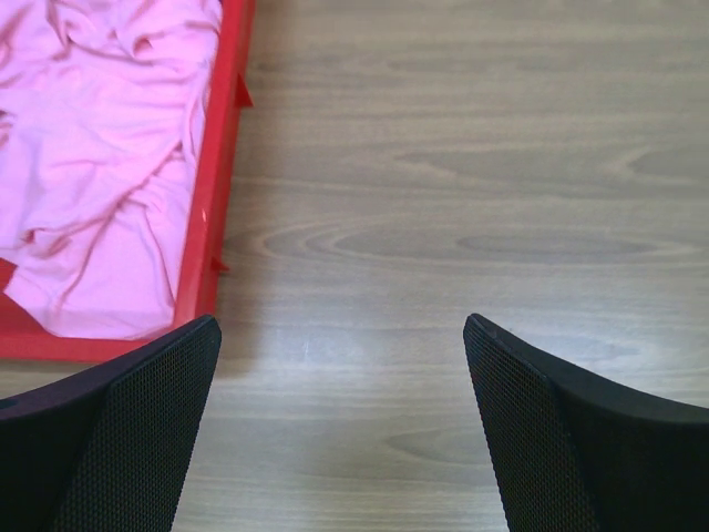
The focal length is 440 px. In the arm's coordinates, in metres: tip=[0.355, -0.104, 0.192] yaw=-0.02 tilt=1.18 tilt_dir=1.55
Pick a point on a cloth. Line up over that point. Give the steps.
Cloth: at (104, 78)
Where the gripper would land: (352, 370)
Gap right in the image ≈ -0.216 m
Gap up in the image ≈ 0.248 m
Image right, in the arm's axes = (cos(yaw), sin(yaw)) = (cos(-0.02), sin(-0.02)) = (1.000, -0.020)
Image up, in the arm's axes = (-sin(yaw), cos(yaw)) = (0.020, 1.000)
Move = gap right × image right + gap up × image up = -0.216 × (1.000, -0.020) + 0.248 × (0.020, 1.000) = (-0.211, 0.252) m
New position = tip + move = (0.355, -0.104) + (-0.211, 0.252) = (0.144, 0.148) m
Length of the move = √((-0.211)² + 0.252²) = 0.329 m
Lined up already (within 0.02 m)? 0.329 ≥ 0.02, so no
